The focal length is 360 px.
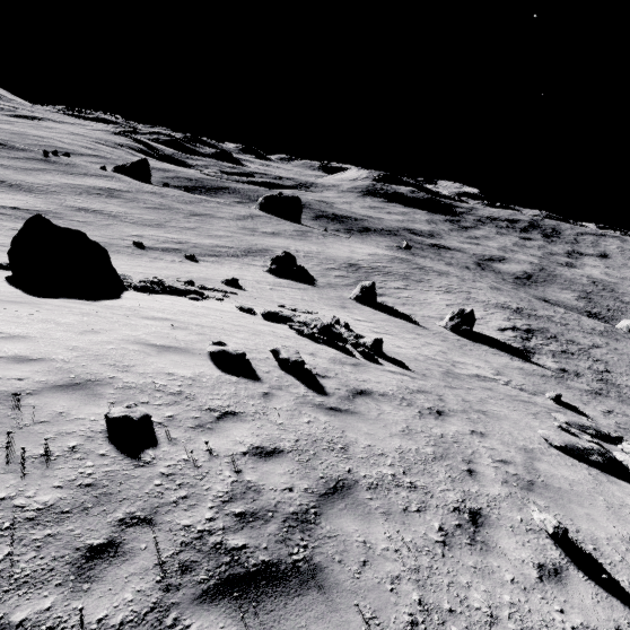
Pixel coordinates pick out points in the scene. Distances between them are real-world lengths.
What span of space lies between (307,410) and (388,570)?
11.2 ft

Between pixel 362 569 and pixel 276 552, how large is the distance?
3.14 feet

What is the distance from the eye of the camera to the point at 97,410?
16.4ft

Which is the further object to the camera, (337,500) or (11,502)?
(337,500)

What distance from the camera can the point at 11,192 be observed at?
5711 centimetres

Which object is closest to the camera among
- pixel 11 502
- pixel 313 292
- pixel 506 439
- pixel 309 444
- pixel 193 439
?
pixel 11 502

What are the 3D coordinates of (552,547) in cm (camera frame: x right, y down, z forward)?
(349, 340, 509)

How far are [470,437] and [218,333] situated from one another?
711cm

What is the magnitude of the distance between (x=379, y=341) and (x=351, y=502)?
10.0 m

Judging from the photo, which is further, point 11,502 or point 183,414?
point 183,414

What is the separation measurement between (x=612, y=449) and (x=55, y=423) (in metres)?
15.3

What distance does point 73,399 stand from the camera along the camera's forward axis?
510 cm

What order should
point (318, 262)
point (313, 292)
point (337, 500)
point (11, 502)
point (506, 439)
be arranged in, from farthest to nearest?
point (318, 262) → point (313, 292) → point (506, 439) → point (337, 500) → point (11, 502)

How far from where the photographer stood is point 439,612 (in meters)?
3.53

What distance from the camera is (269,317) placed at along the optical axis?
15.2 meters

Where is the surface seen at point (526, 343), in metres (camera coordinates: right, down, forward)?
(18.93, 2.61, 31.64)

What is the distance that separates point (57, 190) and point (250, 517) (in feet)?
263

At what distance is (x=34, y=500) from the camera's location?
3368 mm

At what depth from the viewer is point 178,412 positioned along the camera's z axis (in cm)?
555

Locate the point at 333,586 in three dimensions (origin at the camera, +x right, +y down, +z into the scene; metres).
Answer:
(0.19, 2.65, 3.45)

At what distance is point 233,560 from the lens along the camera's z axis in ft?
11.1

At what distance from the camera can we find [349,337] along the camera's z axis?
16.0 metres

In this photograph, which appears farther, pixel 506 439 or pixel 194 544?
pixel 506 439
